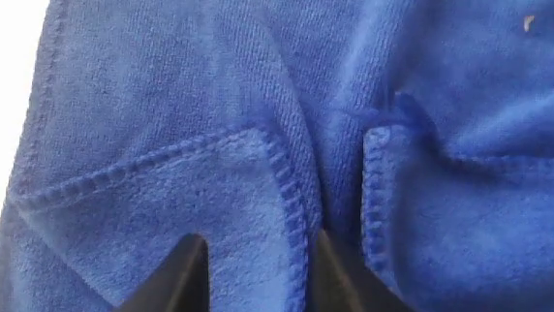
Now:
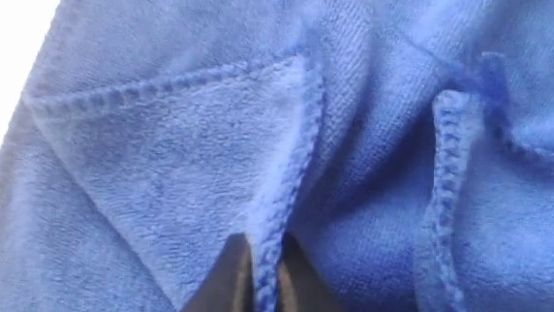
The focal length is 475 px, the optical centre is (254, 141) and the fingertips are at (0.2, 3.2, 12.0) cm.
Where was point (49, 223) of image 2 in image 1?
[49, 303]
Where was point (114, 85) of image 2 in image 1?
[86, 173]
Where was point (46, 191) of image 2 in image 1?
[42, 275]
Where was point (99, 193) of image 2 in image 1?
[85, 270]
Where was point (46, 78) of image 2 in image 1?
[25, 175]
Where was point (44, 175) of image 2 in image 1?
[37, 262]
